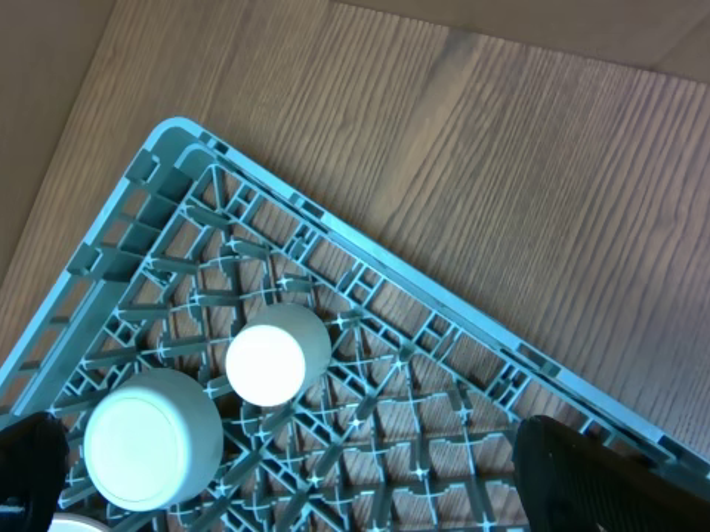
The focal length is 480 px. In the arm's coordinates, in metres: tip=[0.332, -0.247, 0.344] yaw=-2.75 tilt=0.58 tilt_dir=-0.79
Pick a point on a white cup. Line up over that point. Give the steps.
White cup: at (281, 348)
Spot straight below the gripper: (383, 340)
Offset right in the image ≈ -0.062 m
Offset up in the image ≈ 0.001 m
Image right, in the arm's axes = (cos(yaw), sin(yaw)) = (cos(-2.75), sin(-2.75)) = (-0.924, -0.382)
Image up, in the arm's axes = (-sin(yaw), cos(yaw)) = (0.382, -0.924)
Move = offset right × image right + offset up × image up = -0.062 × (-0.924, -0.382) + 0.001 × (0.382, -0.924) = (0.058, 0.023) m
Target = tip + move = (0.332, -0.247) + (0.058, 0.023) = (0.390, -0.224) m
Length of the move = √(0.058² + 0.023²) = 0.062 m
Already lined up (within 0.02 m)? 0.062 ≥ 0.02, so no
